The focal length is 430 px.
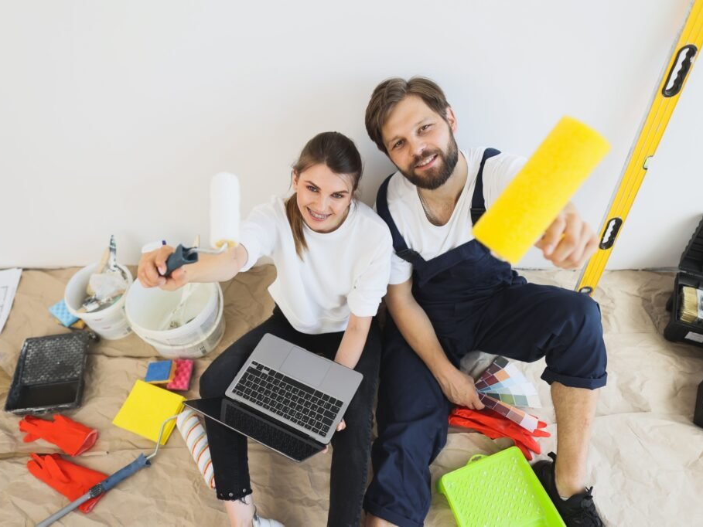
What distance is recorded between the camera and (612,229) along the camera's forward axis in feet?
5.44

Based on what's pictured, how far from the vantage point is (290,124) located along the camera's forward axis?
1.38 metres

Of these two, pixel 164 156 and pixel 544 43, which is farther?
pixel 164 156

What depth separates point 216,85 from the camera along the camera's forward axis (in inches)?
49.9

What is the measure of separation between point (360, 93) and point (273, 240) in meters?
0.52

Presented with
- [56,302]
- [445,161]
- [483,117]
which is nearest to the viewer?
[445,161]

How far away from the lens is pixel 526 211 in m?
0.80

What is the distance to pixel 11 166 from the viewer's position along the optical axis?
1.49 m

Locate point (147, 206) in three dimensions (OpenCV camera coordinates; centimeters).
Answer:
(-79, -22, 165)

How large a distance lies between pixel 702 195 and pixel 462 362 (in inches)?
43.2

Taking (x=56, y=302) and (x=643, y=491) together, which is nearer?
(x=643, y=491)

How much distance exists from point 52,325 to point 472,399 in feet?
5.55

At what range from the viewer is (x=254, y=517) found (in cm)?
125

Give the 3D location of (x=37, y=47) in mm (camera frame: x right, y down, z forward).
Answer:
(-869, -598, 1182)

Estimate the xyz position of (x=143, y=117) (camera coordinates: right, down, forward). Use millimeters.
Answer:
(-658, -461, 1352)

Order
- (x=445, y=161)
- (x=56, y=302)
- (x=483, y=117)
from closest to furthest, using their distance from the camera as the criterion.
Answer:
(x=445, y=161)
(x=483, y=117)
(x=56, y=302)

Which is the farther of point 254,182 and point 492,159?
point 254,182

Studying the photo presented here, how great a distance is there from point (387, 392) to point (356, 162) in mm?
754

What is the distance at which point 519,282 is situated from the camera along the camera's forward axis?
1.51 metres

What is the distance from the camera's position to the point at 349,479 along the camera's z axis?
3.94ft

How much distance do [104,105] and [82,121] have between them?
107 millimetres

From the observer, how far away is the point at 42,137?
1401 millimetres

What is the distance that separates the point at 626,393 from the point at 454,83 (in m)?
1.26
